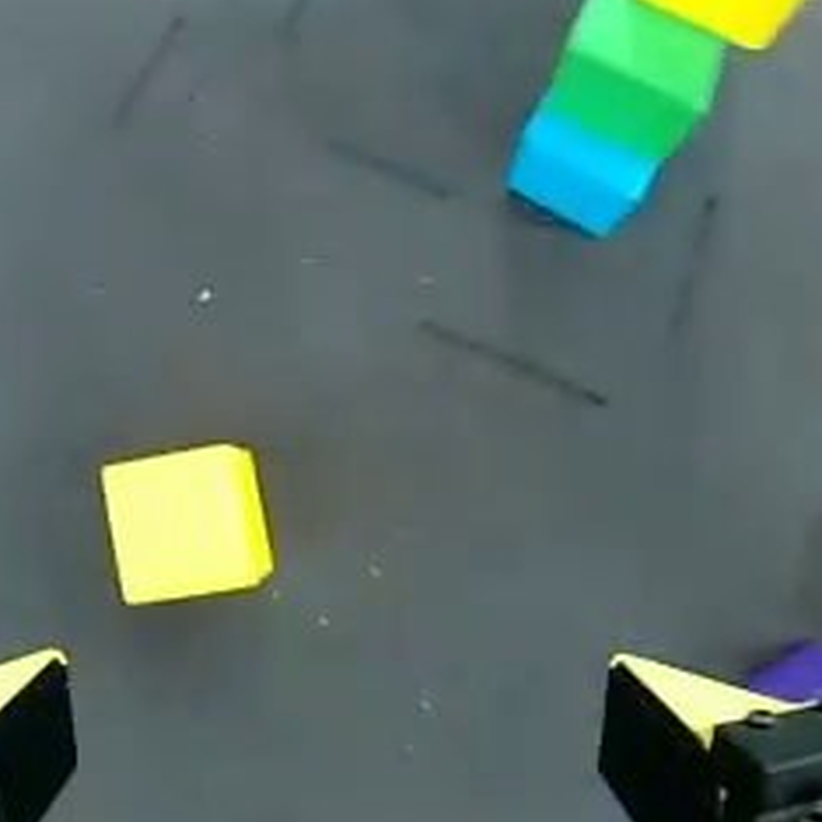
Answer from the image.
If the yellow cube @ (187, 522) were packed so it is in the same image column as the green cube @ (638, 68), would that mean pushing it right?
yes

If objects are stored in an array ordered by image column, with index 0 at the left, which gets index 0: the yellow cube @ (187, 522) or the green cube @ (638, 68)?
the yellow cube

